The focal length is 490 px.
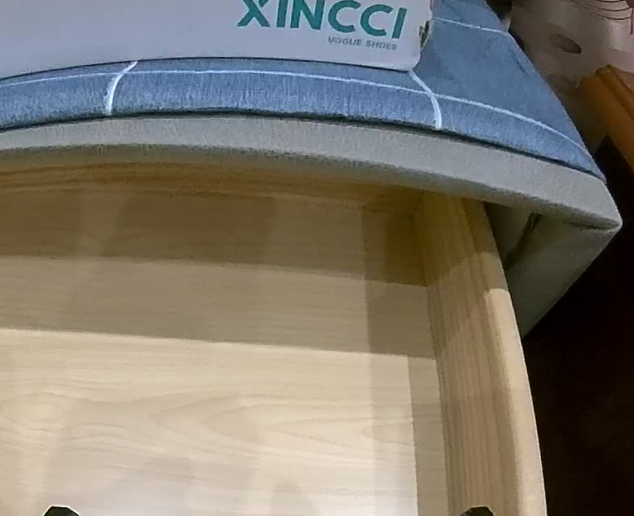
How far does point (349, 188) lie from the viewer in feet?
1.147

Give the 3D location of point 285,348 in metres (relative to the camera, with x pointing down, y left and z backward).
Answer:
(0.051, 0.018, -0.277)

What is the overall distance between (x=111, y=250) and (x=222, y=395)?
0.409 ft

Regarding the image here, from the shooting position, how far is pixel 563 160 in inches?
8.03

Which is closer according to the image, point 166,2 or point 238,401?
point 166,2

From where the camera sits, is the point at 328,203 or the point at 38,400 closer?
the point at 38,400

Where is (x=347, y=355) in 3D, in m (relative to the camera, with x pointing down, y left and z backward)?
(0.056, -0.018, -0.280)

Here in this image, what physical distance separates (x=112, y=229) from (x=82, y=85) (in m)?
0.157

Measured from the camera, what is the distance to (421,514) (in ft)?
0.749

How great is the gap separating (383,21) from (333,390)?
0.191m

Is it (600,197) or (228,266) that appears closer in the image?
(600,197)

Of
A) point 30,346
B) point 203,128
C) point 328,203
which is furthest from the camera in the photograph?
point 328,203

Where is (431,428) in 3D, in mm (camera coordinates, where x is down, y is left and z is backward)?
(92, -66, -260)

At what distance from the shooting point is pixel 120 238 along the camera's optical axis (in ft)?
1.012

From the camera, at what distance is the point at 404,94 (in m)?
0.197

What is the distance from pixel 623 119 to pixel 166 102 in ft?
0.744

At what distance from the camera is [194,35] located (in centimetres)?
19.6

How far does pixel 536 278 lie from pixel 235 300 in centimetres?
17.2

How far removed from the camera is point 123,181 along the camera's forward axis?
33.8 cm

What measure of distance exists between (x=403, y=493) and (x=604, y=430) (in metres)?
0.129

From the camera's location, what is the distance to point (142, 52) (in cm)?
19.7

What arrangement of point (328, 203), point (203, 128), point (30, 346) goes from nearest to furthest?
point (203, 128) → point (30, 346) → point (328, 203)

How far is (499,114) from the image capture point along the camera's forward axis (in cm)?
20.7
